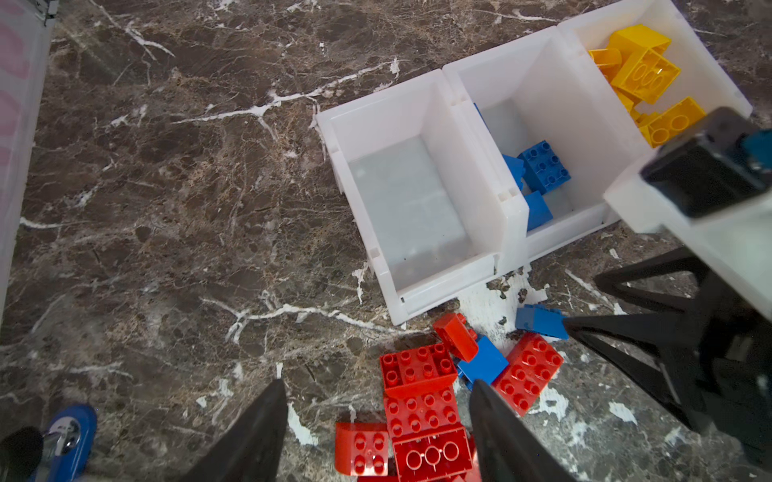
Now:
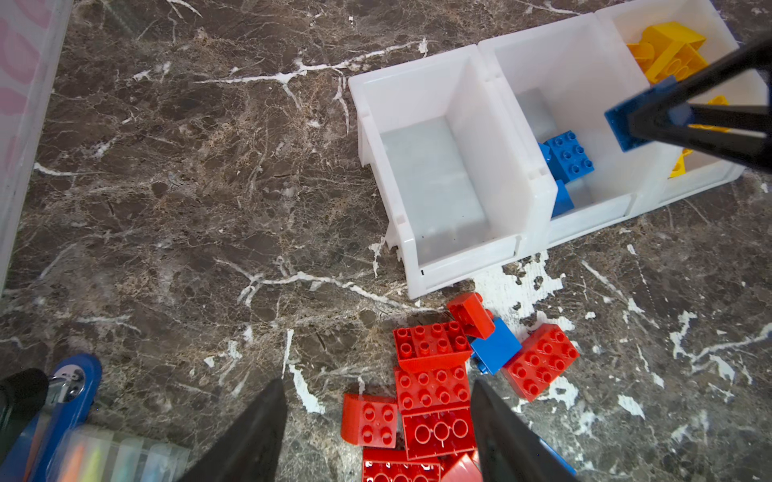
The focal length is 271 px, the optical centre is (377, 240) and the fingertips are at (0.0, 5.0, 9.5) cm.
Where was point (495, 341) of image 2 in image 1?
[480, 360]
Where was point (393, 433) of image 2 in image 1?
[385, 461]
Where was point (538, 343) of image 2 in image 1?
[523, 355]
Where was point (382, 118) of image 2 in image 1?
[353, 148]
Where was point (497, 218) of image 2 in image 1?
[477, 235]
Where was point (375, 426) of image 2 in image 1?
[367, 456]
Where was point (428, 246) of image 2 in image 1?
[410, 268]
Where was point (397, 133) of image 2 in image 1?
[372, 157]
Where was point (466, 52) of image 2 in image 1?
[431, 78]
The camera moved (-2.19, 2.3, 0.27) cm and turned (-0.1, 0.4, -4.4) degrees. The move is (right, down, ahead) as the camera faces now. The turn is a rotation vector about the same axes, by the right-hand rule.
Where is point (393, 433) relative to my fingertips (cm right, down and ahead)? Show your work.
Same point in image 1: (385, 461)
Lens distortion: small
Corrected for the turn = (385, 461) rotated by (0.1, -0.4, 4.4) degrees = (366, 460)
Parallax in x = 366 - 393 = -27 px
Pixels from centre = 366 - 377 = -11 px
Depth = (focal length * move right - pixels from centre * move ahead) / parallax = (271 * (-2.19) - (-11) * 0.27) / (-27) = (-593.49 - (-2.97)) / (-27) = -590.52 / (-27) = 21.9 cm
Right of the camera ~ 1.3 cm
Down from the camera ~ 14.7 cm
From the fingertips = (right, down, depth) - fingertips = (1.3, 14.7, 21.9) - (0.0, 5.0, 9.5) = (1.3, 9.7, 12.4) cm
Between the fingers? no
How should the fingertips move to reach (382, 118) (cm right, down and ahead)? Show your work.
Same point in image 1: (353, 148)
Lens distortion: small, but non-square pixels can throw off triangulation
Depth ~ 27.5 cm
Right of the camera ~ 0.5 cm
Down from the camera ~ -11.6 cm
From the fingertips = (right, down, depth) - fingertips = (0.5, -11.6, 27.5) - (0.0, 5.0, 9.5) = (0.5, -16.6, 18.0) cm
Between the fingers? no
